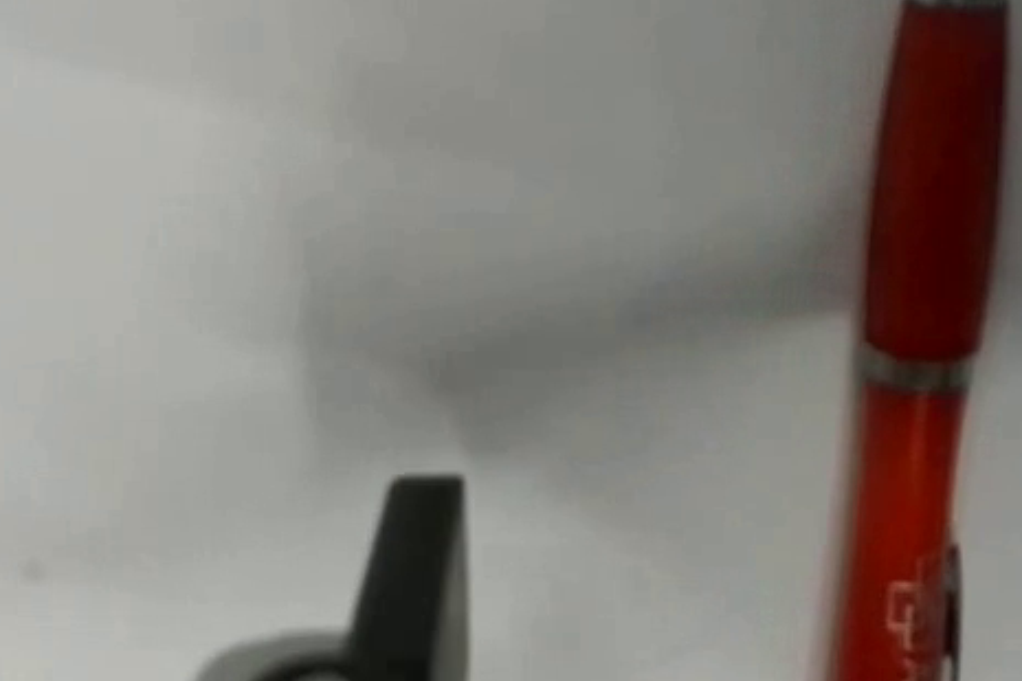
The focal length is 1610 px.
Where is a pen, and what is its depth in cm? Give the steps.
Position in the image: (932, 201)
Edges: (857, 366), (967, 376)
Size in the image = √((967 − 857)² + (376 − 366)²) = 110 px
Actual size ≈ 1.2 cm
Distance = focal length × actual size / size in the image = 1610 × 1.2 / 110 = 17.6 cm
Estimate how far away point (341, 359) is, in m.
0.18
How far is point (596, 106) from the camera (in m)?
0.17
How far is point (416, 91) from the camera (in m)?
0.17
